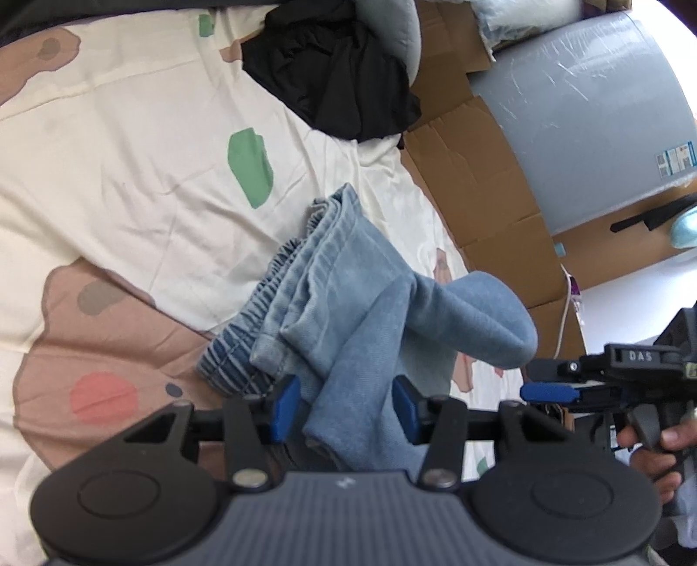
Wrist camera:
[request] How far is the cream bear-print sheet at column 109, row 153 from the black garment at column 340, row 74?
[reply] 303 mm
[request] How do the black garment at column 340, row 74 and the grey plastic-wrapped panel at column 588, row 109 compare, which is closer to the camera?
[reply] the black garment
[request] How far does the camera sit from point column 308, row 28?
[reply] 312 mm
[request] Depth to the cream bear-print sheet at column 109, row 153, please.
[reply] 164 mm
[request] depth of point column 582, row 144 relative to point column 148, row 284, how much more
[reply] 362 mm
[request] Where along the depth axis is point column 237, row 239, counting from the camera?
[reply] 230 mm
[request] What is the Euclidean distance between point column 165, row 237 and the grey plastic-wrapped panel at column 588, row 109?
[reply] 820 mm
